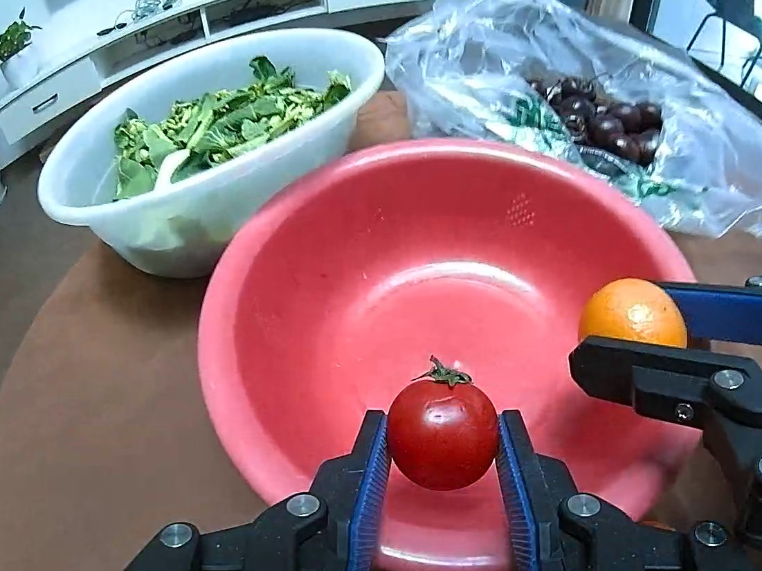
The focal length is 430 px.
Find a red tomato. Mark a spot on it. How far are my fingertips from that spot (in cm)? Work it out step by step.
Where the fingertips would meet: pixel (440, 428), depth ≈ 13.1 cm
Red tomato: pixel (441, 420), depth ≈ 10.7 cm
Ahead = object depth - fingertip depth = 10.7 - 13.1 = -2.4 cm
Right of the fingertips ≈ 0.0 cm
Down from the fingertips ≈ -0.8 cm
Total distance = √(ahead² + right² + down²) = √((-2.4)² + 0.0² + (-0.8)²) = 2.5 cm
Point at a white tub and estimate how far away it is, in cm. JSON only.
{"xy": [176, 232], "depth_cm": 17.7}
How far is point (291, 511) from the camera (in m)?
0.075
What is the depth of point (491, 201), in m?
0.217
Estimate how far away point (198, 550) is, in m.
0.063
